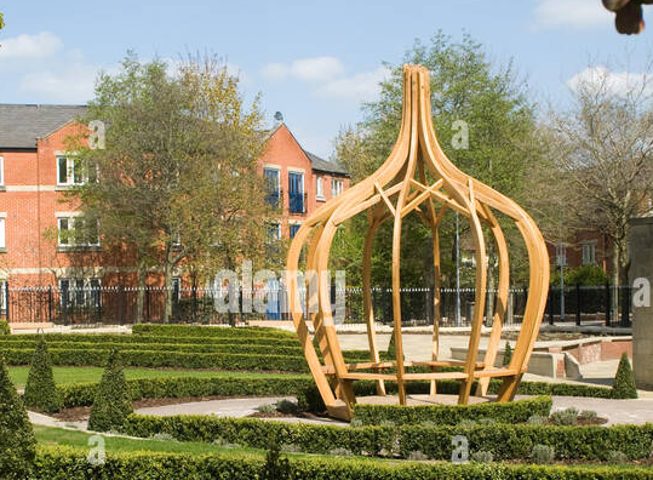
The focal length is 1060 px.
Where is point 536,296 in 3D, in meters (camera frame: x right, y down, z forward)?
(2.86, 0.79, 14.68)

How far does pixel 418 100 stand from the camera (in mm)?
14448

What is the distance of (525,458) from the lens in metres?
11.5

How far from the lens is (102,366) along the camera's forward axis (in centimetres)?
2697

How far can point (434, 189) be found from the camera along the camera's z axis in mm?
14150

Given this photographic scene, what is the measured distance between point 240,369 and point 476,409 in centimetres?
1276

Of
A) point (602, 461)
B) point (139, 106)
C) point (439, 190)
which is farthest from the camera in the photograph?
point (139, 106)

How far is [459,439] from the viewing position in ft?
37.9

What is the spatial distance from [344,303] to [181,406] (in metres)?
40.0

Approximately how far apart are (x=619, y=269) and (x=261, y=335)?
22567 millimetres

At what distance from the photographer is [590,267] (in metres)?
61.4

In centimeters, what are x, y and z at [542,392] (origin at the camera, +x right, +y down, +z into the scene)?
(363, 258, 1793)

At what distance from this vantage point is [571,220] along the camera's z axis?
51595 millimetres

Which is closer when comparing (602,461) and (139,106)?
(602,461)

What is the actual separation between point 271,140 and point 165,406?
40.9 meters

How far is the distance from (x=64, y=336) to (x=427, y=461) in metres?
22.5

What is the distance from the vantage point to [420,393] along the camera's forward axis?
1908 cm

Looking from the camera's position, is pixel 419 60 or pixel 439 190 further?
pixel 419 60

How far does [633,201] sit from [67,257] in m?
26.7

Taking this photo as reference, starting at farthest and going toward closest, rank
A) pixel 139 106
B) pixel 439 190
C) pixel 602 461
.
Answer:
pixel 139 106, pixel 439 190, pixel 602 461

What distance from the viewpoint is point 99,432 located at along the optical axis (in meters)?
13.7

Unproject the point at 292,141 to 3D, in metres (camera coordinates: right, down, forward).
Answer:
(-1.99, -5.59, 61.99)
